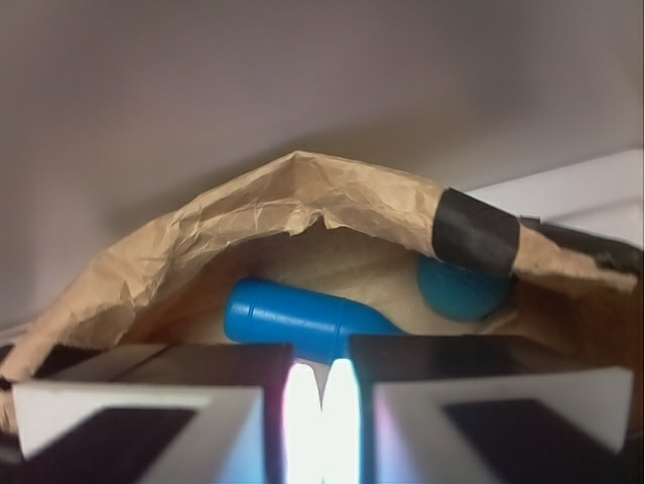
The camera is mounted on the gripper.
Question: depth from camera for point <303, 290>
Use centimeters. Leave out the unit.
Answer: 18.0

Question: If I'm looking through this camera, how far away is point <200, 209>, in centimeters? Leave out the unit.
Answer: 10.9

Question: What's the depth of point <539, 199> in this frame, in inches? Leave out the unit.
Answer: 6.7

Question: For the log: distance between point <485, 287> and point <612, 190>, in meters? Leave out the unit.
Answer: 0.092

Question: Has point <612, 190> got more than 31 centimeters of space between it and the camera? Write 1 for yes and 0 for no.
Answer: 0

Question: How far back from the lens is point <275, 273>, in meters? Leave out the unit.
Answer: 0.182

